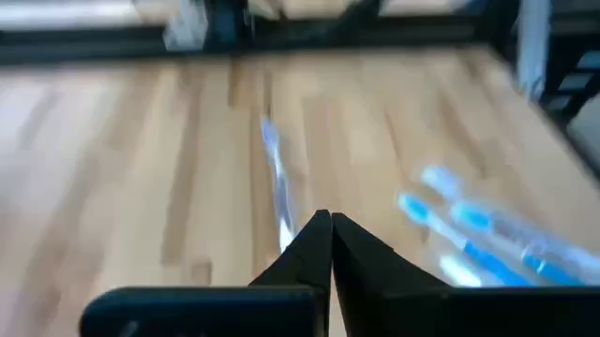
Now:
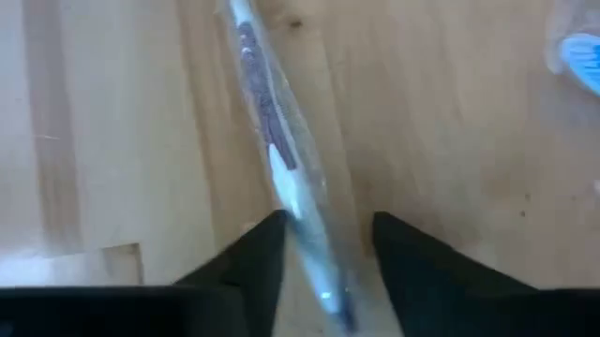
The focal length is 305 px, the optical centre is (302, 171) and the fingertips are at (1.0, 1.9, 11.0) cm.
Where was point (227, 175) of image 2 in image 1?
[261, 234]
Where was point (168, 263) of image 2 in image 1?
[227, 271]
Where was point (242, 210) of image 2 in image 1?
[266, 248]
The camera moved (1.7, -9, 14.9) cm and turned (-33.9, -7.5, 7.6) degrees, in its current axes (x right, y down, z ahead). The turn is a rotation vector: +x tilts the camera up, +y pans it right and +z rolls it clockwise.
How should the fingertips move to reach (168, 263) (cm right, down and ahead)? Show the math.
Match in image 1: (227, 271)
Lens distortion: small
With the camera's turn undone = (227, 271) rotated by (33.9, 7.5, -7.6) degrees = (272, 91)
Parallax in y = 91 - 263 = -172 px
Pixels from centre = 91 - 171 = -80 px
Depth = (focal length × move down - pixels from centre × move ahead) / parallax = (305 × (-9) - (-80) × 14.9) / (-172) = (-2745 - (-1192)) / (-172) = -1553 / (-172) = 9.0 cm
Right of the camera = (x - centre x) × depth / focal length = (168 - 302) × 9.0 / 305 = -4.0 cm
Down from the camera = (y - centre y) × depth / focal length = (263 - 171) × 9.0 / 305 = 2.7 cm
From the fingertips = (right, down, depth) - fingertips = (-4.0, 2.7, 9.0) - (1.0, 1.9, 11.0) = (-5.0, 0.8, -2.0) cm
Would the fingertips close on that exact spot? no
